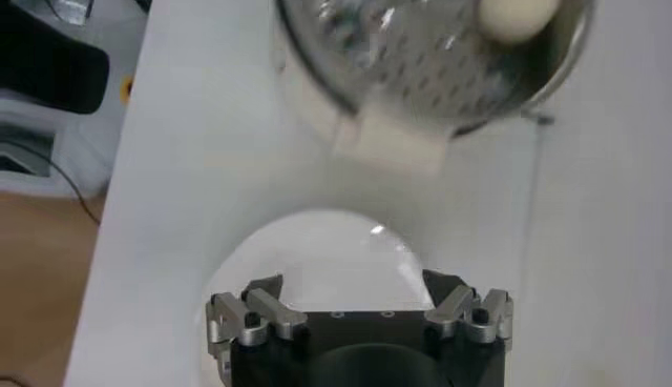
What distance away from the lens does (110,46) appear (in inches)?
33.30

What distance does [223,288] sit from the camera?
16.33 inches

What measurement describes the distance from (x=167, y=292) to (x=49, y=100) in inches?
27.08

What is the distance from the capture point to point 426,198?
1.658 feet

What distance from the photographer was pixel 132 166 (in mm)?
413

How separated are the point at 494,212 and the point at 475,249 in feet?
0.214

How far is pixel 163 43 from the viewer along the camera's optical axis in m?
0.429

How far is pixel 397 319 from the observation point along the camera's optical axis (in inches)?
6.42

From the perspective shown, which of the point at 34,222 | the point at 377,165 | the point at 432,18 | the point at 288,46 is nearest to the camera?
the point at 288,46

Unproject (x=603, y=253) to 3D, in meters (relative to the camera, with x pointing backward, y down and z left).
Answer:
(-0.577, 0.091, -0.447)

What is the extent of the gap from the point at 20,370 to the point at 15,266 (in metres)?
0.314

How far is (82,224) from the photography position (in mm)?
1097

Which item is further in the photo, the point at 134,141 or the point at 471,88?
the point at 134,141

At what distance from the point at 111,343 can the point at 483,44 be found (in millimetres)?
536

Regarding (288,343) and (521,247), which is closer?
(288,343)

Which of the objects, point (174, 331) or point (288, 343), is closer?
point (288, 343)

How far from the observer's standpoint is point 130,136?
0.414 metres

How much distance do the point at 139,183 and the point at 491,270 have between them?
50.3cm

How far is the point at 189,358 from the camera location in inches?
16.41

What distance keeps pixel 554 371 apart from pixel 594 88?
474 mm

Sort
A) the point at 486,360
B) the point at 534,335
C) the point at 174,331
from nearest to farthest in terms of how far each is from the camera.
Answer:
1. the point at 486,360
2. the point at 174,331
3. the point at 534,335

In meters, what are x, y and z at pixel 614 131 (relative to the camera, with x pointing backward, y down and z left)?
(-0.592, -0.117, -0.478)

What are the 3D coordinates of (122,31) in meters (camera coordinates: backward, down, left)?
(-0.852, -0.420, 0.539)
